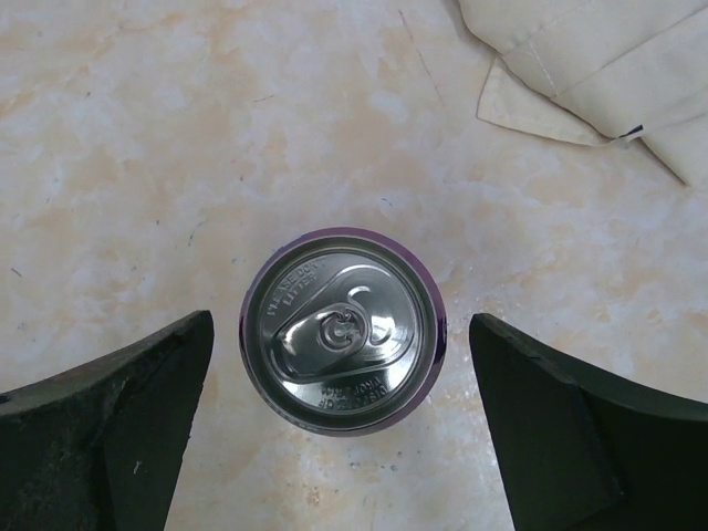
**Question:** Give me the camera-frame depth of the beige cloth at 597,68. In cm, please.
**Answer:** 21.7 cm

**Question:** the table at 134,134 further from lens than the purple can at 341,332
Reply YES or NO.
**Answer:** YES

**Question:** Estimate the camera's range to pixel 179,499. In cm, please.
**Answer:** 22.2 cm

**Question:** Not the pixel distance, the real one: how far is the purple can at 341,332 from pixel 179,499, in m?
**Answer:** 0.168 m

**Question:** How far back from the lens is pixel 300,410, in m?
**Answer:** 0.121 m

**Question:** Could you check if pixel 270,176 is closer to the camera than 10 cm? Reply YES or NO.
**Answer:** NO

